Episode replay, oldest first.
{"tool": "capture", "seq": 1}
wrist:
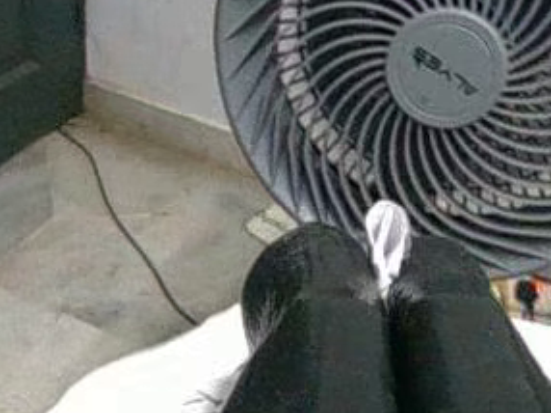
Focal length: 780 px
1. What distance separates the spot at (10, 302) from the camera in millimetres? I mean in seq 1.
1134 millimeters
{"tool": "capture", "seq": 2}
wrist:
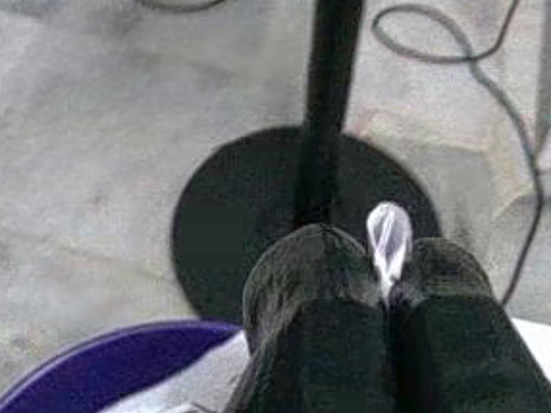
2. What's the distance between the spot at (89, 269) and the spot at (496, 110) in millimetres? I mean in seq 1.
899 millimeters
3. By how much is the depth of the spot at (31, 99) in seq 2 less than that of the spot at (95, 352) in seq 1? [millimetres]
155 millimeters
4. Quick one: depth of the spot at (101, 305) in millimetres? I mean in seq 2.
794 millimeters
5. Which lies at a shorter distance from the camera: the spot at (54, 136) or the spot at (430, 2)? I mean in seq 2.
The spot at (54, 136)
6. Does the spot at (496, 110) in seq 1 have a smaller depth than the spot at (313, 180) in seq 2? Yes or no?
Yes
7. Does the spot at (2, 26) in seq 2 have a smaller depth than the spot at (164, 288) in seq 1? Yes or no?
Yes
